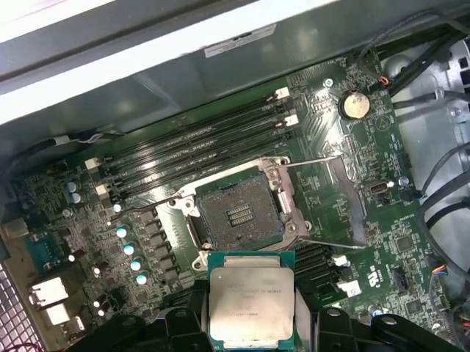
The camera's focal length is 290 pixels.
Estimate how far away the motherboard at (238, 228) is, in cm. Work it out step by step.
True size ≈ 30.5 cm
Endpoints: (38, 273), (412, 190)
Apparent size = √((412 - 38)² + (273 - 190)²) = 383 px
Distance = focal length · true size / apparent size = 290 · 30.5 / 383 = 23.1 cm
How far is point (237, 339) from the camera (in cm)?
14.9
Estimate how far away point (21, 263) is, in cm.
21.3
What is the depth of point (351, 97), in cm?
22.3
